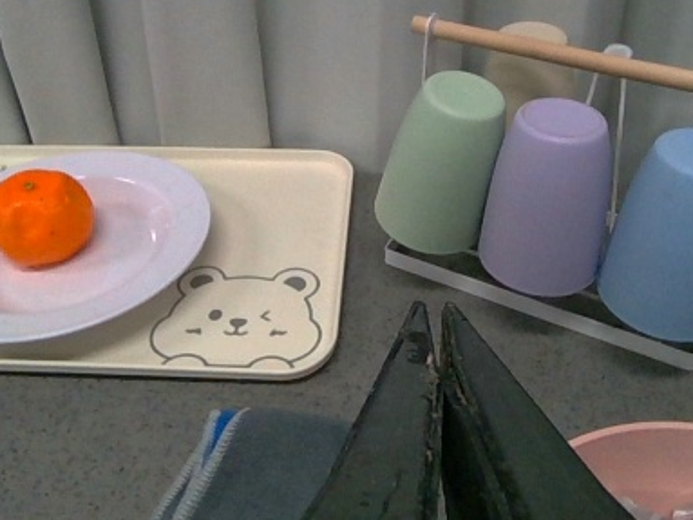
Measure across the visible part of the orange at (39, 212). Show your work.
Real size ≈ 7.2 cm
Edges: (26, 171), (56, 261)
Size in pixels = √((56 − 26)² + (261 − 171)²) = 95 px
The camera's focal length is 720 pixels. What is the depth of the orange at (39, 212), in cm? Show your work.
Depth = focal length × real size ÷ size in pixels = 720 × 7.2 ÷ 95 = 54.6 cm
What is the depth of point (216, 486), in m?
0.379
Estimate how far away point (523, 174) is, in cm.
42.3
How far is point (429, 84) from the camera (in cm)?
46.0
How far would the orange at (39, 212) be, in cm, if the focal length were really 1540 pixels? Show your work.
Depth = focal length × real size ÷ size in pixels = 1540 × 7.2 ÷ 95 = 116.7 cm
